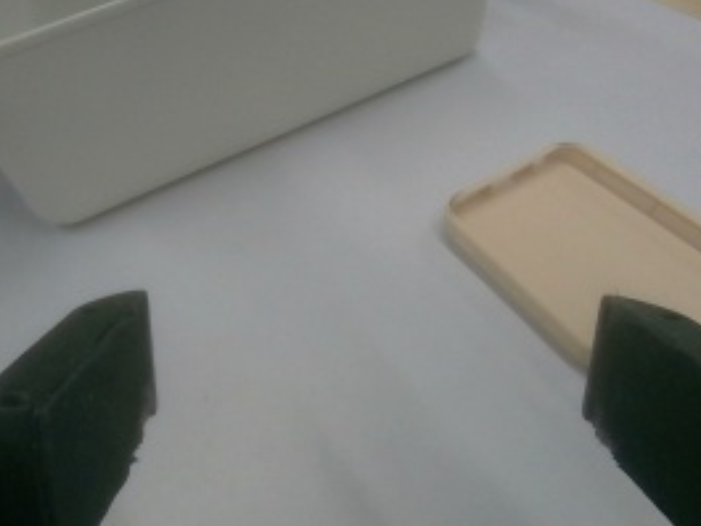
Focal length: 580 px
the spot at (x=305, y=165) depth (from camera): 0.288 metres.
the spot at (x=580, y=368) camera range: 0.209 metres.
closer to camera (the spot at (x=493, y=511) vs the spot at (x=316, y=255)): The spot at (x=493, y=511).
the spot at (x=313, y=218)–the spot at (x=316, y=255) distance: 0.022 metres.
